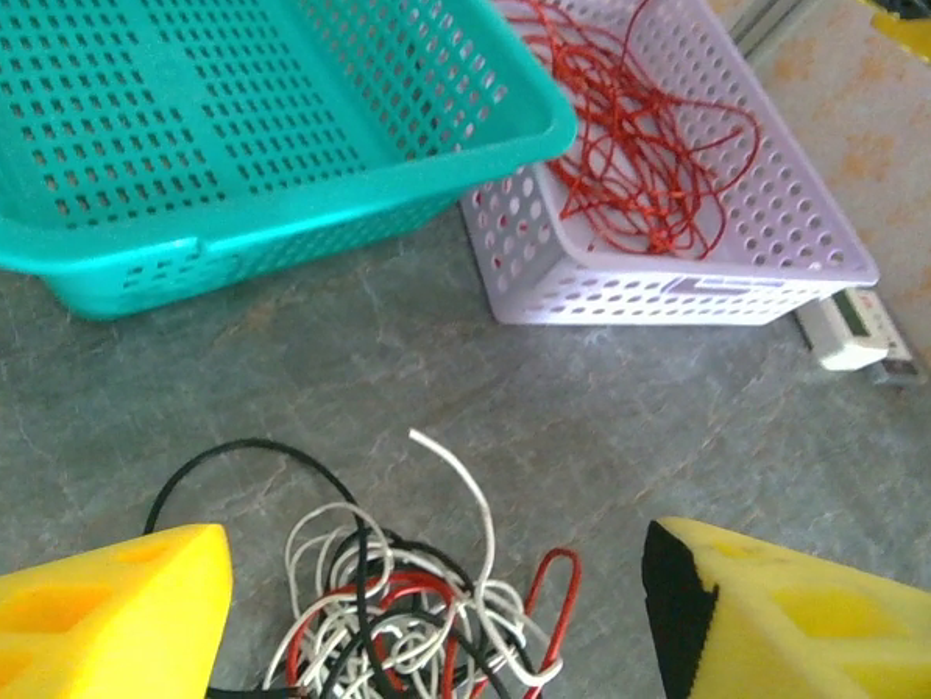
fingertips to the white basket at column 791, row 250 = 434 mm.
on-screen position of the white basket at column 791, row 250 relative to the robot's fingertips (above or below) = Above.
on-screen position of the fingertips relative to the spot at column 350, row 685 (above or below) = Above.
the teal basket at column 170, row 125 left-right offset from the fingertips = Left: 141 mm.
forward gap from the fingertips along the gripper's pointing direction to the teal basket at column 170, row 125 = 269 mm.
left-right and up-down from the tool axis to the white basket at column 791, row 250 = Right: 253 mm, down: 67 mm.
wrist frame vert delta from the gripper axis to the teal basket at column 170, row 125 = Up: 26 mm.
